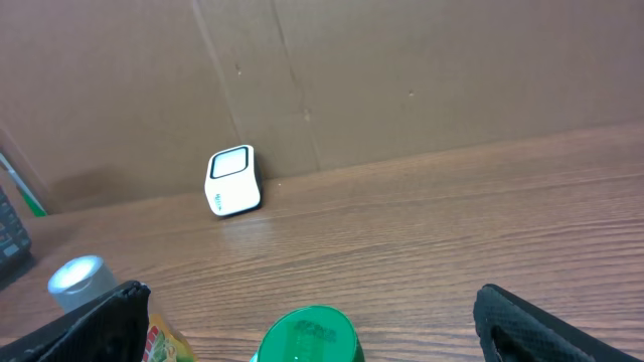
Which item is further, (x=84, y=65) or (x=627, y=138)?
(x=84, y=65)

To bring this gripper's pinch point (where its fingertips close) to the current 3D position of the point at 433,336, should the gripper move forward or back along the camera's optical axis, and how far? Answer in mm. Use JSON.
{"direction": "forward", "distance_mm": 180}

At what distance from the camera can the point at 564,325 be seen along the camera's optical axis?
67mm

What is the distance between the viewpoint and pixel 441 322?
286 mm

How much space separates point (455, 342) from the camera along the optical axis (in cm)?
26.6

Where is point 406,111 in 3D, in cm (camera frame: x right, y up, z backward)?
(15.4, 12.2, -57.8)

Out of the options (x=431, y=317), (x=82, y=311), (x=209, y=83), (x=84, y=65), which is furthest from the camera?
(x=84, y=65)

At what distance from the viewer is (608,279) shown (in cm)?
28.0

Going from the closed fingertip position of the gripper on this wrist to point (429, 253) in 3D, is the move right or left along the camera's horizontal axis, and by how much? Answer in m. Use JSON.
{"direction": "right", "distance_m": 0.124}

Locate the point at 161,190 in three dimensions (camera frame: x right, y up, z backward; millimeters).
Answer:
(-378, -26, -781)

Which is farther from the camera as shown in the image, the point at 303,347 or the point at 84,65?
the point at 84,65

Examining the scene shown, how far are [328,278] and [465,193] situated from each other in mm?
229

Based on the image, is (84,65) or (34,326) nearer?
(34,326)

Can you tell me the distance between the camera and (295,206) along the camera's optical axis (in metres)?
0.552

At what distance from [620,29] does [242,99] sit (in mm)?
605

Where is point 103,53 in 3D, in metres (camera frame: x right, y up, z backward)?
(-0.428, 0.250, -0.640)

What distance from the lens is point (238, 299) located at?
0.381 metres

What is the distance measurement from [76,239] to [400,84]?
713 millimetres

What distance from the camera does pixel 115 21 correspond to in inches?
23.72

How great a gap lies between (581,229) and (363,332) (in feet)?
0.827

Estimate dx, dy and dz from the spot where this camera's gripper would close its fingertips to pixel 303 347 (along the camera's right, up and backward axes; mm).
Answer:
(-10, -69, -107)

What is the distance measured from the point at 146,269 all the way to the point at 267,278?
219 mm

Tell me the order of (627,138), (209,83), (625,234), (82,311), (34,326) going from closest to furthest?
(82,311) → (625,234) → (34,326) → (627,138) → (209,83)

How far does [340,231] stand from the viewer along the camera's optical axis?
450 mm

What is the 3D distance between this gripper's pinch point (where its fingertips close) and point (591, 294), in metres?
0.295

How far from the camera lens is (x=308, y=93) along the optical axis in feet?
1.949

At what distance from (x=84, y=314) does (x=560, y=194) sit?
1.569 ft
